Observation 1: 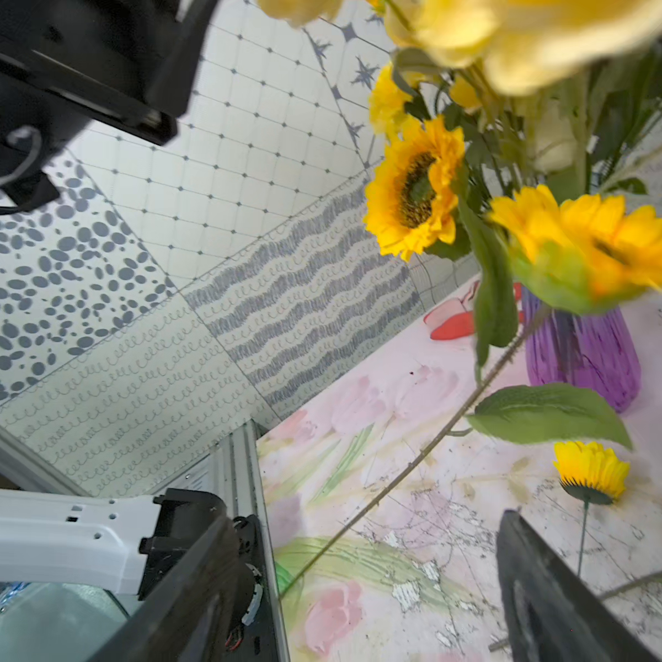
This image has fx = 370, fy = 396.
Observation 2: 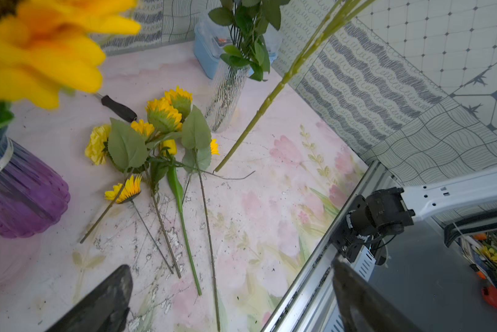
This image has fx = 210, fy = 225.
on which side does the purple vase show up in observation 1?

right

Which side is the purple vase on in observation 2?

left

